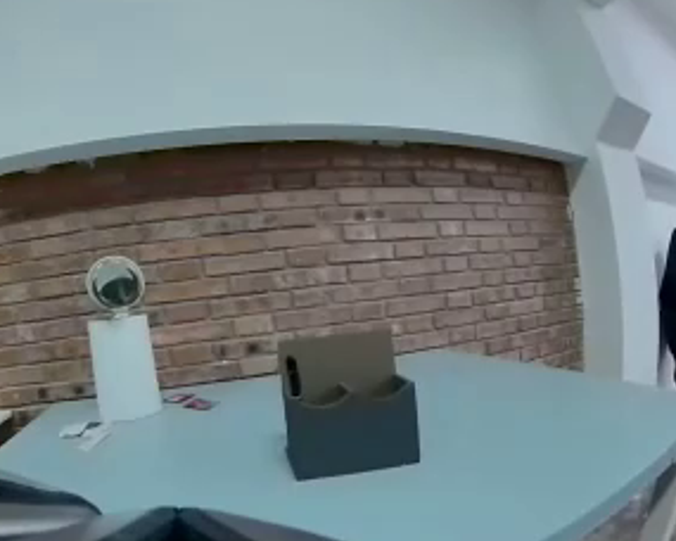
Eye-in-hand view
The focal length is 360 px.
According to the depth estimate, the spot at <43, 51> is 66.3 cm from the camera.
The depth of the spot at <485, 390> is 72.2 cm.
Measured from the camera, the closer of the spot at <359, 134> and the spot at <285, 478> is the spot at <285, 478>.
